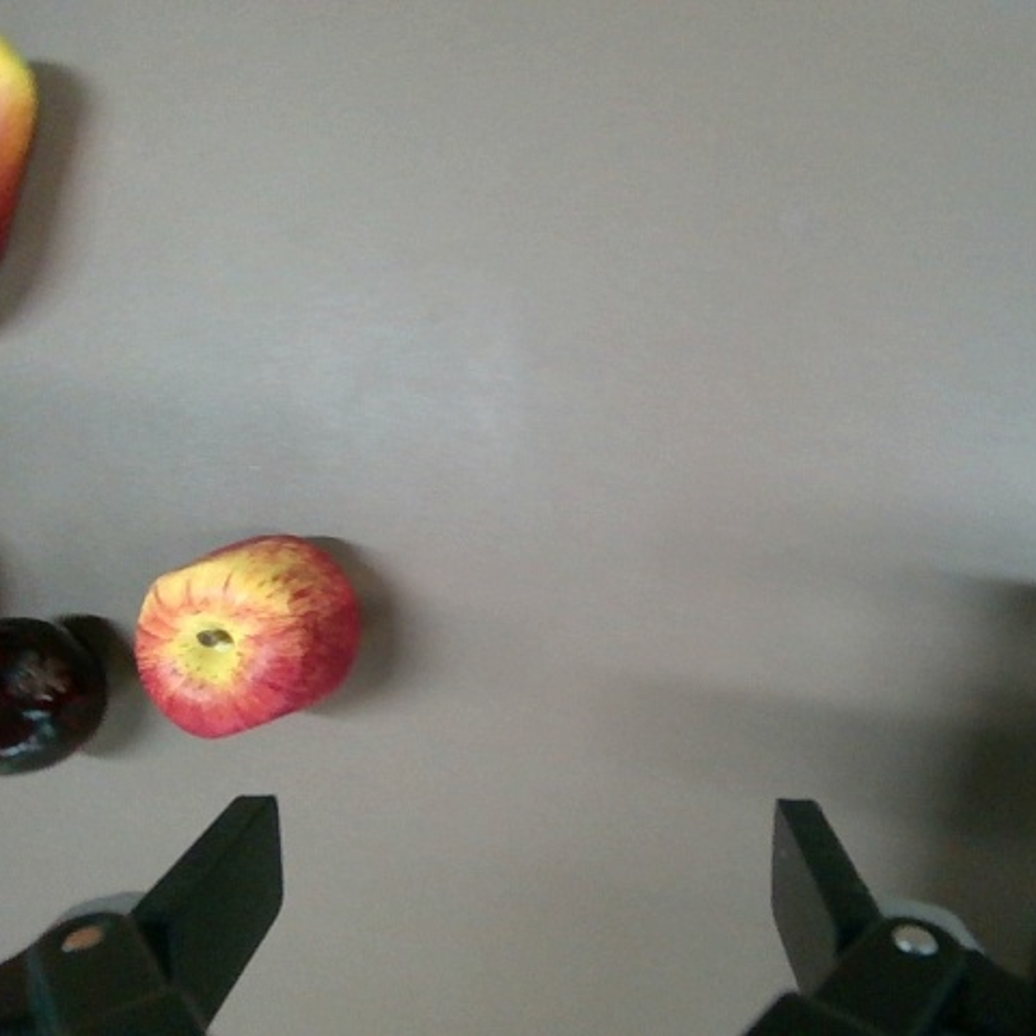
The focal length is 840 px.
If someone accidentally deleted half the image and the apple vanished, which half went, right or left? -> left
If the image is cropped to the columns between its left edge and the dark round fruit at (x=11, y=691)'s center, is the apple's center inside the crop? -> no
